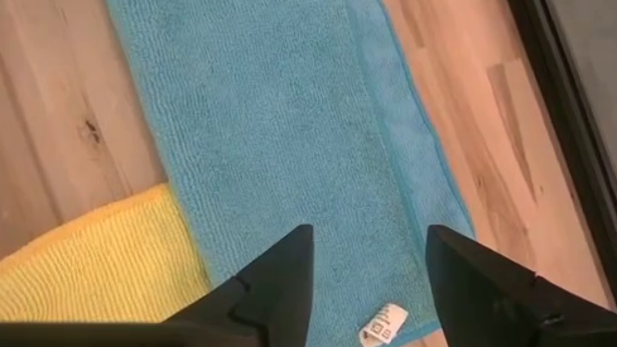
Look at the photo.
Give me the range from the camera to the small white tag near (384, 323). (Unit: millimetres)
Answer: 224
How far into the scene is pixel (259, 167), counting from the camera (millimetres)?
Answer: 217
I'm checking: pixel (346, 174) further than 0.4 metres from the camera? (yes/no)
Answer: No.
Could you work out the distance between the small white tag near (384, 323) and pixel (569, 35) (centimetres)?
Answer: 186.7
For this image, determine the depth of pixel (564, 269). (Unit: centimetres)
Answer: 28.9
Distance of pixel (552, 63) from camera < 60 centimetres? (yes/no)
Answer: Yes.
